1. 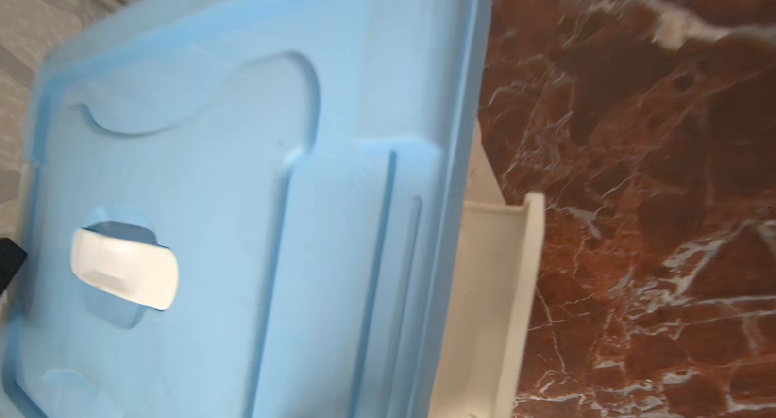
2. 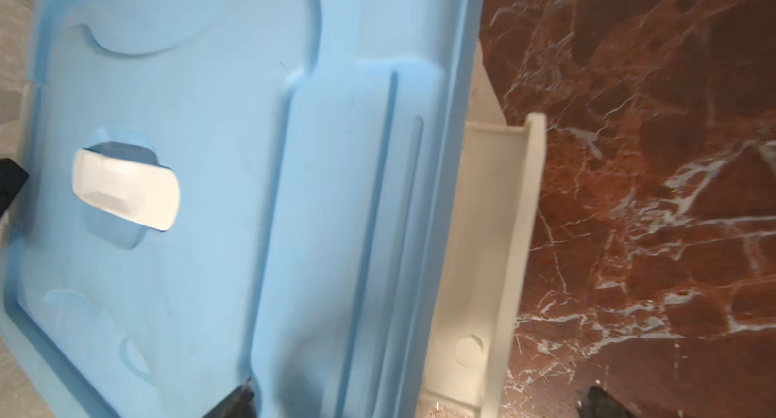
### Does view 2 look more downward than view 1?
yes

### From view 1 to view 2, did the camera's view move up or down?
down

